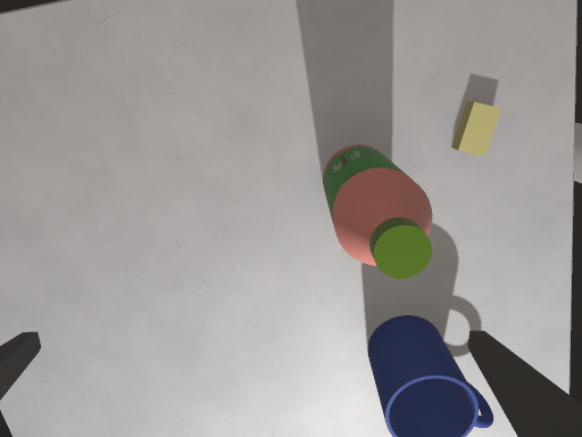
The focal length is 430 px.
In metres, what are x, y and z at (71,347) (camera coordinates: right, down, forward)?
(-0.225, 0.132, 0.443)

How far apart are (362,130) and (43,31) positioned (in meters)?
0.274

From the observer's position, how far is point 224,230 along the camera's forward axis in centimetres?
40.3

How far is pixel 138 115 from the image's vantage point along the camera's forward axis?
372 mm

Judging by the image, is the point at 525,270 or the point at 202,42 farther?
the point at 525,270

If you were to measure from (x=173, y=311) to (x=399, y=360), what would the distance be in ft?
0.721

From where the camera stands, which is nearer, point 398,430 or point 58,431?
point 398,430

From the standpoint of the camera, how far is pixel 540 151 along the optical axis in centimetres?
37.8

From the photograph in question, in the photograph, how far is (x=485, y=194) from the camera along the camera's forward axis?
390 millimetres

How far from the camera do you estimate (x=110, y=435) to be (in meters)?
0.477

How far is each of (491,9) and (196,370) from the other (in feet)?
1.402

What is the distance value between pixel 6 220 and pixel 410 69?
0.387 m

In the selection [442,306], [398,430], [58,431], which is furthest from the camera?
[58,431]

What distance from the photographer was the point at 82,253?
1.349ft

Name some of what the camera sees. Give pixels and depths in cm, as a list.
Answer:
- bottle (377, 212): 24.4 cm
- mug (429, 401): 41.1 cm
- block (475, 128): 35.6 cm

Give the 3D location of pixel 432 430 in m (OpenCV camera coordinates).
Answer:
(0.124, 0.186, 0.380)

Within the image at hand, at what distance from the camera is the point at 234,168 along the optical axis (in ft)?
1.263

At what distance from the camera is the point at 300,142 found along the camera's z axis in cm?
37.7
